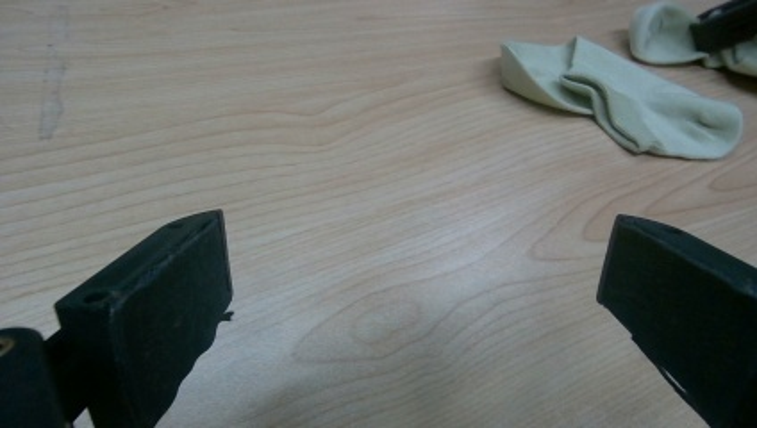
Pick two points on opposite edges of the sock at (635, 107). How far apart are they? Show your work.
Actual span ≈ 13.7 cm
Edges: (503, 48), (731, 150)
Apparent span = √((731 − 503)² + (150 − 48)²) = 250 px
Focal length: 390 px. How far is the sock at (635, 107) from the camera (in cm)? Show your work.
Depth = focal length × actual span / apparent span = 390 × 13.7 / 250 = 21.4 cm
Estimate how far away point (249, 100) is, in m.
0.21
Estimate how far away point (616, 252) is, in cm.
8.5
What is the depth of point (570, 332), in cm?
13.5
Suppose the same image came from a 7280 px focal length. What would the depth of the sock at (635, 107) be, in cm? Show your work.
Depth = focal length × actual span / apparent span = 7280 × 13.7 / 250 = 398.9 cm
